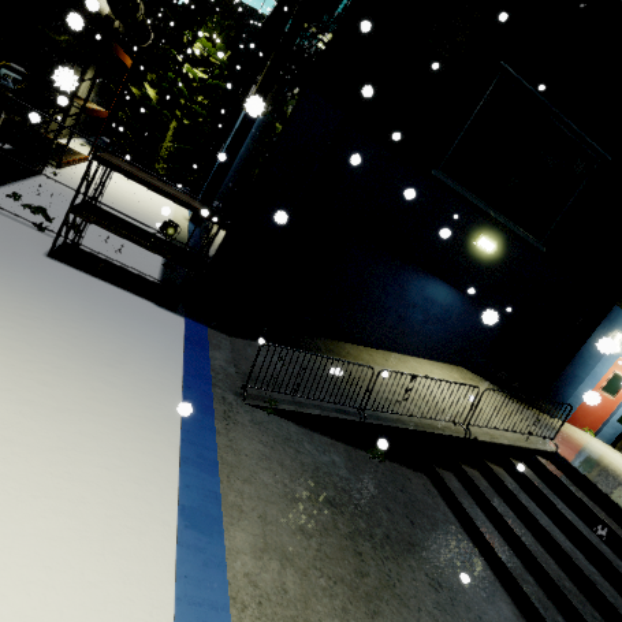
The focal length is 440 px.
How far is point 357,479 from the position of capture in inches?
272

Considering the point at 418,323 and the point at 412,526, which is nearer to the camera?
the point at 412,526

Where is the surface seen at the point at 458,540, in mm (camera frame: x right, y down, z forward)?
(2251, 3530, 7001)

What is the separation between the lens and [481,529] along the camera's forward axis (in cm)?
722

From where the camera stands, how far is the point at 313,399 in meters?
7.54

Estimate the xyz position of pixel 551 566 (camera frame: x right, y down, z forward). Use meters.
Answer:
(3.56, 3.80, 6.86)

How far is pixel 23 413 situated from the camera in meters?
4.30

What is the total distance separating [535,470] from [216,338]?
22.3 ft

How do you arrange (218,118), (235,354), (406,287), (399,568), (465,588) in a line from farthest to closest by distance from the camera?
(218,118), (406,287), (235,354), (465,588), (399,568)

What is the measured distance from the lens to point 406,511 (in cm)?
688

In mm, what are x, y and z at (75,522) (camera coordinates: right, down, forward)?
(-1987, 1779, 3619)

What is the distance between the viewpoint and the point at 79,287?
740cm

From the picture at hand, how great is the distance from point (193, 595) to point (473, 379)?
9662 millimetres

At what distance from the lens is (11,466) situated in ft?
12.2

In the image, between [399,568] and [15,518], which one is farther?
[399,568]

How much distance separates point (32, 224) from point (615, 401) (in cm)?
1675

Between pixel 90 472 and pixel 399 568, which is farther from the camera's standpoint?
pixel 399 568

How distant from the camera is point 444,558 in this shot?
634cm

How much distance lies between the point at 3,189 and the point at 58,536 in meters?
9.18

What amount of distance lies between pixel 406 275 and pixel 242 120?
10.6 meters

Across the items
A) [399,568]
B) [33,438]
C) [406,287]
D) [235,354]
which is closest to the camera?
[33,438]

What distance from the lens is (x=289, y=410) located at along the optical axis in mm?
7261

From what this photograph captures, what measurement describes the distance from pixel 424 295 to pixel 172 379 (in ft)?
22.9
